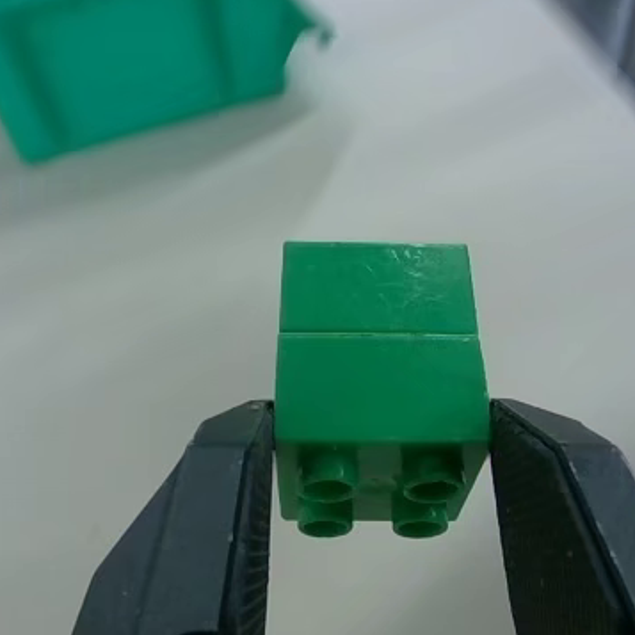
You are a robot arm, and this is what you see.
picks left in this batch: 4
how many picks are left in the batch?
There are 4 picks left in this batch.

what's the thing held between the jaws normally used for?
It's normally used as a toy for building things by snapping pieces together.

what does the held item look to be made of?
Hard, glossy plastic

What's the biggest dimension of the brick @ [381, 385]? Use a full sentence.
The maximum extent of the brick @ [381, 385] is roughly 4.3 centimeters.

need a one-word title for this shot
Grasped

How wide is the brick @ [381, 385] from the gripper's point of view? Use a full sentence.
A gripper closing on the brick @ [381, 385] needs an opening of about 2.9 centimeters.

